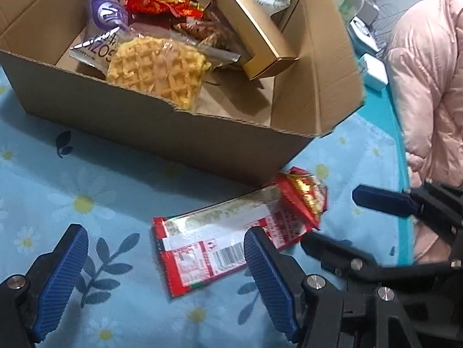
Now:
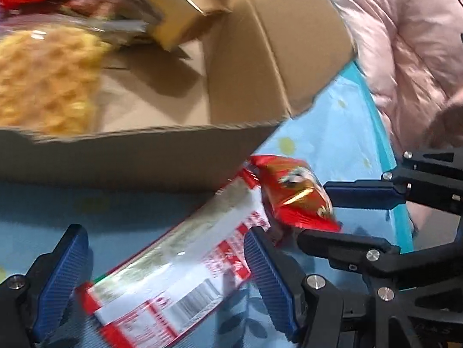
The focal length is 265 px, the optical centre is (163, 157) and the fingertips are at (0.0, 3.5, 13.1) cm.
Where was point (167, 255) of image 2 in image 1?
[223, 215]
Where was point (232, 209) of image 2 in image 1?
[273, 201]
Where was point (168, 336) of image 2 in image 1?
[207, 273]
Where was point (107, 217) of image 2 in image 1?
[181, 183]
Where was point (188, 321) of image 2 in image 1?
[224, 266]
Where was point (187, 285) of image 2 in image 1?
[230, 240]
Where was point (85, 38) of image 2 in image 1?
[197, 56]
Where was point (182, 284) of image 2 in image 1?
[227, 238]
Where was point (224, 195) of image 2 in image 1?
[268, 190]
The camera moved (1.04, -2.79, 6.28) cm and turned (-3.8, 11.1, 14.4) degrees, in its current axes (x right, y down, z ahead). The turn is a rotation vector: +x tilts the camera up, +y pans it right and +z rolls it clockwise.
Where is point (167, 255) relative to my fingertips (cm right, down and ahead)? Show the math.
Same point in image 1: (223, 215)
Lens distortion: small
With the camera's turn undone = (223, 215) rotated by (3.8, -11.1, -14.4) degrees = (181, 186)
Shift in y = 186 - 255 = -69 px
Pixels from centre = 186 - 157 = 29 px
Depth = (focal length * move down - pixels from centre * move ahead) / shift = (265 * (-2.79) - 29 * 6.28) / (-69) = (-739.35 - 182.12) / (-69) = -921.47 / (-69) = 13.4 cm
Right of the camera ~ 0.3 cm
Down from the camera ~ 5.2 cm
From the fingertips = (right, down, depth) - fingertips = (0.3, 5.2, 13.4) - (0.0, 3.5, 13.1) = (0.3, 1.7, 0.3) cm
Between the fingers? maybe
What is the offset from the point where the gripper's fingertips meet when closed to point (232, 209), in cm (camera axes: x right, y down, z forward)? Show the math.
Same point in image 1: (273, 201)
Lens distortion: small
With the camera's turn undone = (273, 201) rotated by (3.8, -11.1, -14.4) degrees = (221, 161)
Shift in y = 161 - 209 = -48 px
Pixels from centre = 161 - 157 = 4 px
Depth = (focal length * move down - pixels from centre * move ahead) / shift = (265 * (-2.79) - 4 * 6.28) / (-48) = (-739.35 - 25.12) / (-48) = -764.47 / (-48) = 15.9 cm
Right of the camera ~ 4.3 cm
Down from the camera ~ 3.3 cm
From the fingertips = (right, down, depth) - fingertips = (4.3, 3.3, 15.9) - (0.0, 3.5, 13.1) = (4.3, -0.2, 2.8) cm
Between the fingers? no
